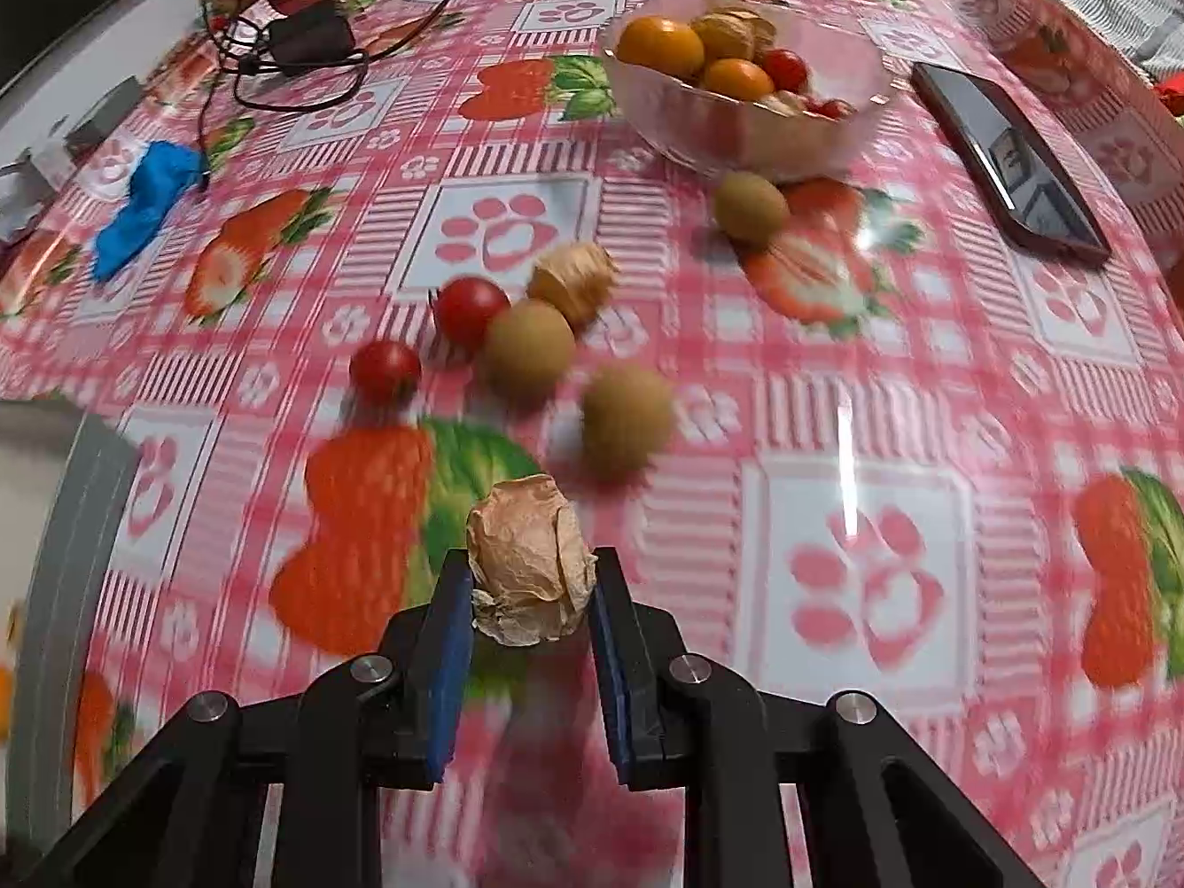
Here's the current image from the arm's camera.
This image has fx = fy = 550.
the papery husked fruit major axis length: 37 millimetres
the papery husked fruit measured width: 26 millimetres
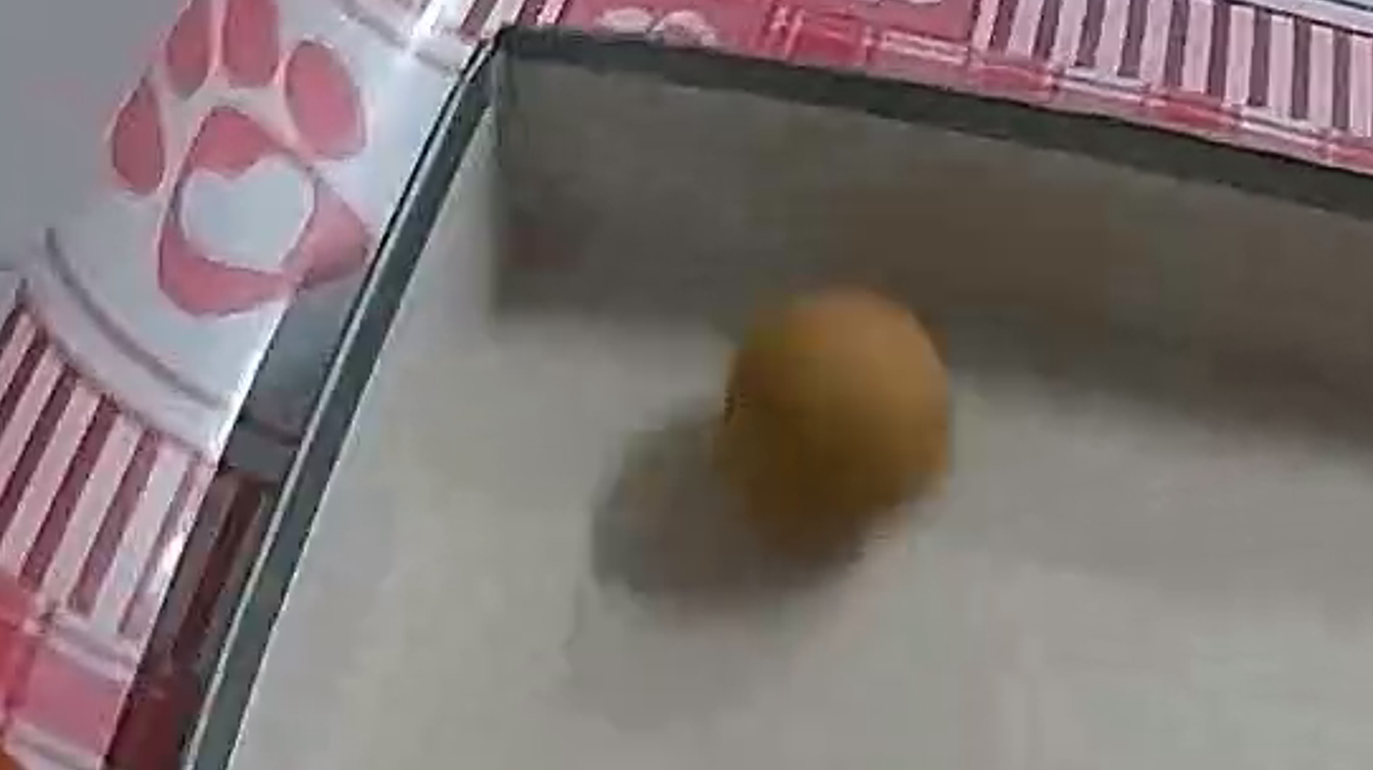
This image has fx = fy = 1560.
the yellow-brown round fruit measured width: 28 millimetres
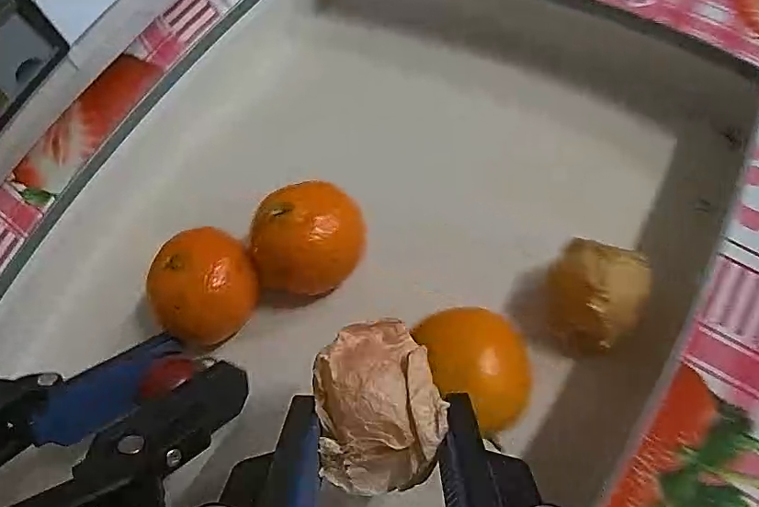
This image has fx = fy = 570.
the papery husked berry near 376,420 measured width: 26 millimetres
